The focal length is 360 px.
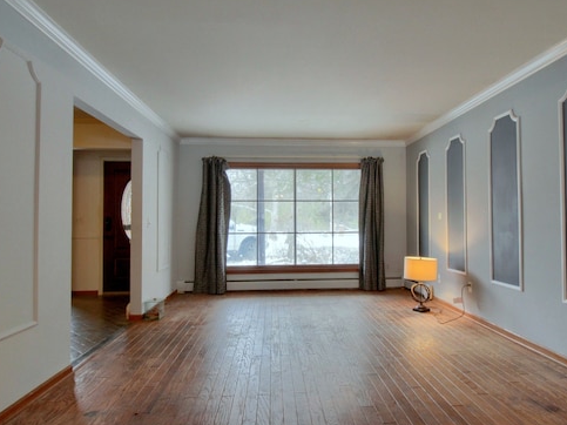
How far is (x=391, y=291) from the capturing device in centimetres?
591

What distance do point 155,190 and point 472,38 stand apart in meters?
4.01

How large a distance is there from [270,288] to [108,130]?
3.47 m

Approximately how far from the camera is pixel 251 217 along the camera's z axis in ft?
20.5

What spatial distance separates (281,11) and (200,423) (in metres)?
2.62

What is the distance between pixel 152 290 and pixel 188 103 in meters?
2.42

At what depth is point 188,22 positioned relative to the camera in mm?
2619

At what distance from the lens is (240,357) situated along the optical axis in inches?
122

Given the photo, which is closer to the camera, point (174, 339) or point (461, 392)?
point (461, 392)

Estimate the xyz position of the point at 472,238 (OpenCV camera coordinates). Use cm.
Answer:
(223, 31, 416)

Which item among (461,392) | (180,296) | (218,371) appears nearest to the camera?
(461,392)

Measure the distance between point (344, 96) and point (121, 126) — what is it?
2418 millimetres

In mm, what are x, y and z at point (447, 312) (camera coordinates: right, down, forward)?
(2094, 1279, 4497)

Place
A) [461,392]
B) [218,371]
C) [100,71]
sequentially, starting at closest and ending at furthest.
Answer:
[461,392], [218,371], [100,71]

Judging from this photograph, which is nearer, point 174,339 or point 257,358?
point 257,358

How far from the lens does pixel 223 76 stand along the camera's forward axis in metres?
3.55

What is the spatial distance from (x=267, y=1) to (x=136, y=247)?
3.18m

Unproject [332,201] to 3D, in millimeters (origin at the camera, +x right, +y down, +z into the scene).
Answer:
(870, -192, 6328)

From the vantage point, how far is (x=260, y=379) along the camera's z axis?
265 centimetres

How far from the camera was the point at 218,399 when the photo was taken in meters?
2.36

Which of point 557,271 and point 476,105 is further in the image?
point 476,105

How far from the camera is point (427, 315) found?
440 cm

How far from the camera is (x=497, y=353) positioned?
3062 mm
